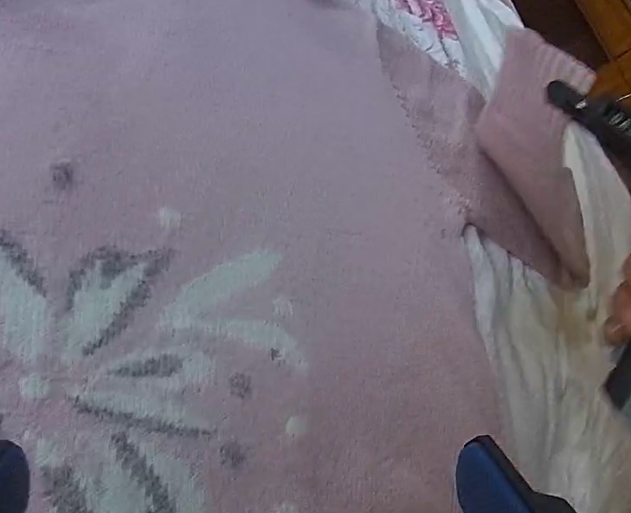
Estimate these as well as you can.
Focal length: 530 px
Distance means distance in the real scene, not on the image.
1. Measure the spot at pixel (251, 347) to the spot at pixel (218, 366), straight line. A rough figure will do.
2 cm
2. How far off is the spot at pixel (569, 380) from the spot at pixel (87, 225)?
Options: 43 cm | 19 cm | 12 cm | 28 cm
43 cm
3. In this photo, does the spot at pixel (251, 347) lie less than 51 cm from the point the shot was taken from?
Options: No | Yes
Yes
